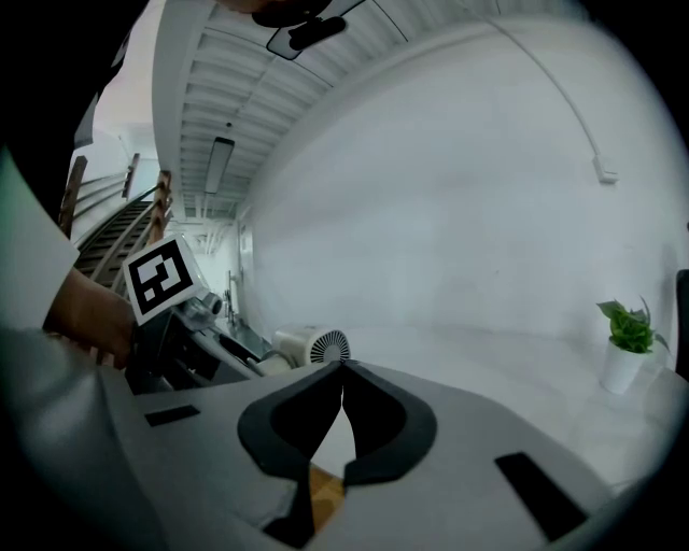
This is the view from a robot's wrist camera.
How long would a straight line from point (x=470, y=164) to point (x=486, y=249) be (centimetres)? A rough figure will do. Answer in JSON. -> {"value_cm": 34}
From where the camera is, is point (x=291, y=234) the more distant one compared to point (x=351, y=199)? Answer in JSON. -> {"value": true}
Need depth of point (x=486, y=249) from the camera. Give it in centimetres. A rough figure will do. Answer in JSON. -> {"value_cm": 47}
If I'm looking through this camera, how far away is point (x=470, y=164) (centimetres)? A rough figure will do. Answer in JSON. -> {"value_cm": 47}
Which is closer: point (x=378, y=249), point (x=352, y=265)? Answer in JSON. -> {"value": "point (x=378, y=249)"}
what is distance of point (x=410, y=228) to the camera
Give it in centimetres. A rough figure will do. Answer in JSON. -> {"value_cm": 67}
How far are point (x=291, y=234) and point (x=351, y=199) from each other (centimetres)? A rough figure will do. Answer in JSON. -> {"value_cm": 72}
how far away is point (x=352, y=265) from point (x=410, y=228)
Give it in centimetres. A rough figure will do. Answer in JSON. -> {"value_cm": 37}
